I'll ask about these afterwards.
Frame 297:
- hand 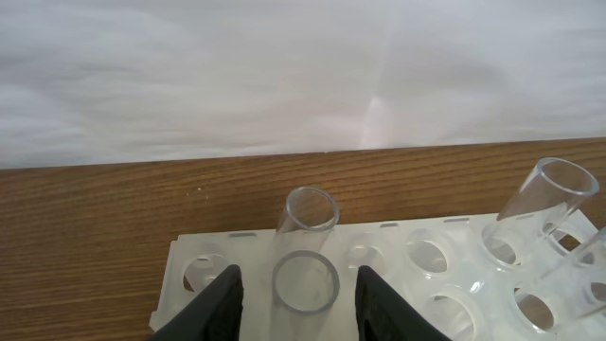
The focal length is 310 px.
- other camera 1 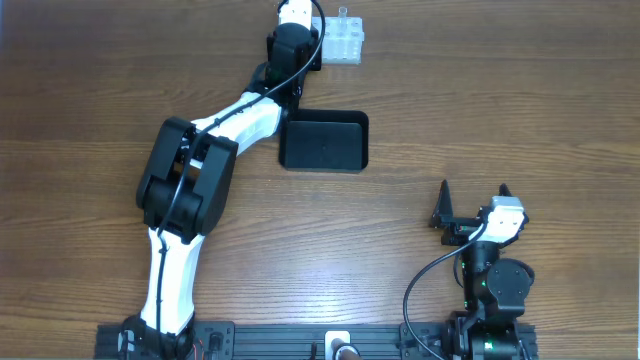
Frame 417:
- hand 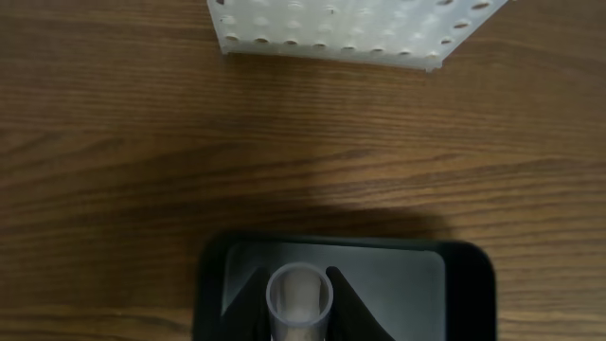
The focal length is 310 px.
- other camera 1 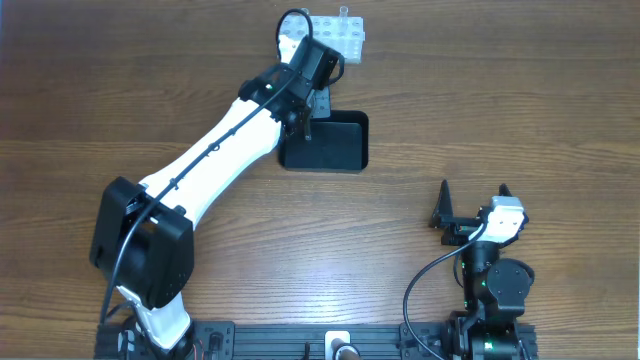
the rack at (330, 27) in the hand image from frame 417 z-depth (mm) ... 219
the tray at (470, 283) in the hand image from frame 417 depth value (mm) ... 208
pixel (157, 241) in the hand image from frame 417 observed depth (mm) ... 221
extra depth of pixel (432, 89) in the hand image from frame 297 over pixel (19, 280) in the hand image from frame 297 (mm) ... 54
